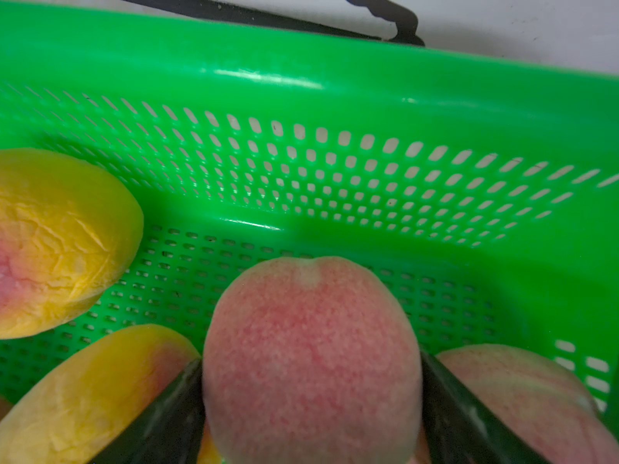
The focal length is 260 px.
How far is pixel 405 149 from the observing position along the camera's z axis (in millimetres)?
85

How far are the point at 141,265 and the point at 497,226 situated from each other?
192 millimetres

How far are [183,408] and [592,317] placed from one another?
157mm

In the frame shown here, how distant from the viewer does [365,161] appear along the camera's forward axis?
95mm

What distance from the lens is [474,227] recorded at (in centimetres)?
12.2

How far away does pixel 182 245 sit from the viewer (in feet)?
0.524

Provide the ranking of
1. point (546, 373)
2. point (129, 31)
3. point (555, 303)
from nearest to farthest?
point (129, 31) < point (546, 373) < point (555, 303)

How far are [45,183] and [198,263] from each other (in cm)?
7.6

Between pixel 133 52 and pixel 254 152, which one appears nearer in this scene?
pixel 133 52

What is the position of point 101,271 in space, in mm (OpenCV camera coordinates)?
(-94, 16, 119)

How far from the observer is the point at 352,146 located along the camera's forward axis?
89mm

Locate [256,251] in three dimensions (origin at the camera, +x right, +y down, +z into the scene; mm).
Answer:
(-32, 11, 157)

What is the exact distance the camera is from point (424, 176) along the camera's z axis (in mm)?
96

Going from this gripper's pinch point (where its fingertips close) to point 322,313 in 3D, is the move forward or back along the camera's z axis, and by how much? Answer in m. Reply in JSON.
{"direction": "back", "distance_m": 0.020}

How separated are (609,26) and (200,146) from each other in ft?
0.825

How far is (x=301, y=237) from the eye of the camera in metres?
0.156

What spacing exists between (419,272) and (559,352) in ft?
0.218

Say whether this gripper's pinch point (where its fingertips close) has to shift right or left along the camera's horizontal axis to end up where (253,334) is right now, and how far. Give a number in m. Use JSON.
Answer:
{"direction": "left", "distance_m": 0.018}

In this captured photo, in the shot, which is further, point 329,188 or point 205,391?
point 329,188

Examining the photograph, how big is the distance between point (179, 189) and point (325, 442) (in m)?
0.128

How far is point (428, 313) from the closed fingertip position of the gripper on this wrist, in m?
0.085

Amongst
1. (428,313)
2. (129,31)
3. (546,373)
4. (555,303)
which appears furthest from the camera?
(428,313)

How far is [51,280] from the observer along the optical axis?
0.105 meters

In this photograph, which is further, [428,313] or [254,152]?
[428,313]

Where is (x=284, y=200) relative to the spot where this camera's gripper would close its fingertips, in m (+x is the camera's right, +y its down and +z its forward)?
(-0.014, -0.063, 0.037)

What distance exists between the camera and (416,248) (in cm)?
14.7

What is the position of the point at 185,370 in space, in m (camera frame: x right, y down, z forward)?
(-0.041, 0.042, 0.087)
